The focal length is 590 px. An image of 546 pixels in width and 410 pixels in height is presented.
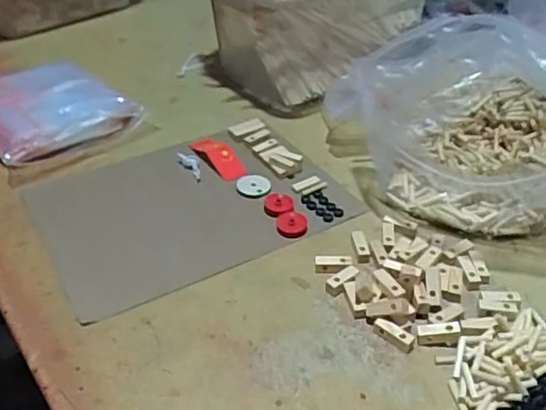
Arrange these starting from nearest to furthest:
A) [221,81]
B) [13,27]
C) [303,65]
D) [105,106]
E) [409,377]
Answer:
[409,377] < [105,106] < [303,65] < [221,81] < [13,27]

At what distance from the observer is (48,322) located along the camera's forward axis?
44.7 cm

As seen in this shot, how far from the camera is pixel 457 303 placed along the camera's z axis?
0.463 metres

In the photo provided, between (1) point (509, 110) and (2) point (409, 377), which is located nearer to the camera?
(2) point (409, 377)

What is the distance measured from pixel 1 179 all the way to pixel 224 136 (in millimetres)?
230

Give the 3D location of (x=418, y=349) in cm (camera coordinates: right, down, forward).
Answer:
(10.7, 10.6, 43.2)

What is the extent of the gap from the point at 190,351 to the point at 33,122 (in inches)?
13.26

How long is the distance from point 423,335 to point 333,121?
29.8 centimetres

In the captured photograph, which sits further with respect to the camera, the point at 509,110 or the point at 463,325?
the point at 509,110

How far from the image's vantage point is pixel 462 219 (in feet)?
1.742

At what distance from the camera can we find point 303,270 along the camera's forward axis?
0.494 m

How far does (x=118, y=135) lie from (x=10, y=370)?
2.138 ft

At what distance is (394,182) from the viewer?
0.585 m

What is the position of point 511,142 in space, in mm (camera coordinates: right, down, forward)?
(263, -69, 647)

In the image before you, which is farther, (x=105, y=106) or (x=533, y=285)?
(x=105, y=106)

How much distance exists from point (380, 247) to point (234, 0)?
0.299m

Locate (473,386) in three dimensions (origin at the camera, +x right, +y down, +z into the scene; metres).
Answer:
(0.137, 0.123, 0.400)

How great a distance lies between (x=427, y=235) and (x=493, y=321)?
0.103 metres

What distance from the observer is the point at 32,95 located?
0.684 metres

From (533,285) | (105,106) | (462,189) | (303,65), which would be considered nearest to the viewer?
(533,285)

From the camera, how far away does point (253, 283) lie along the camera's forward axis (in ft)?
1.618

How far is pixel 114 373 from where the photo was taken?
0.411 m

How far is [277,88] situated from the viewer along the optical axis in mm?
682
